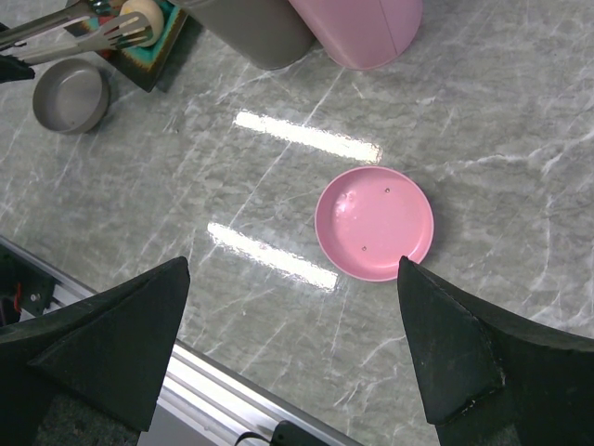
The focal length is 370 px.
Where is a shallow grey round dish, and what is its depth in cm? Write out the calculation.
Location: (71, 97)
Edges: (43, 125), (98, 70)
Span in the image = √((98 - 43)² + (125 - 70)²) = 78 px
True span ≈ 11.0 cm
Depth = focal length × true span / span in the image = 370 × 11.0 / 78 = 52.2 cm
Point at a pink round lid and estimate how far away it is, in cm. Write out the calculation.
Location: (374, 216)
Edges: (327, 254), (421, 189)
Span in the image = √((421 - 327)² + (254 - 189)²) = 114 px
True span ≈ 11.1 cm
Depth = focal length × true span / span in the image = 370 × 11.1 / 114 = 36.0 cm
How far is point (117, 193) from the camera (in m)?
0.511
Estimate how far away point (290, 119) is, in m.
0.410
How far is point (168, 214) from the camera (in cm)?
47.6
